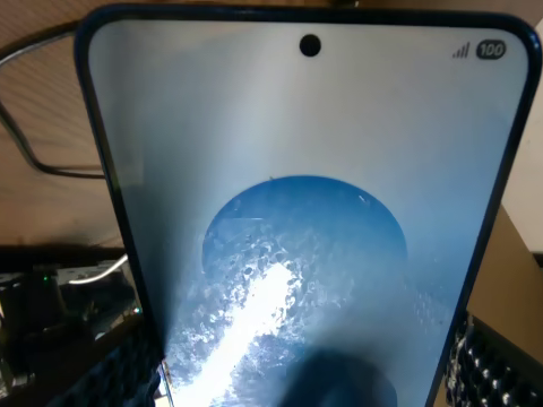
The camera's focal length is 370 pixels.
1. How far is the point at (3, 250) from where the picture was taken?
Maybe 0.473 m.
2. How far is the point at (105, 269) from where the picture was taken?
Maybe 0.651 m.
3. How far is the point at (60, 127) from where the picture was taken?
Maybe 0.286 m.
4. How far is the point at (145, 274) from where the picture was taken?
Maybe 0.083 m.
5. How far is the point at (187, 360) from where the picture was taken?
Maybe 0.092 m.
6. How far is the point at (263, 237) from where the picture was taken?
Maybe 0.076 m.
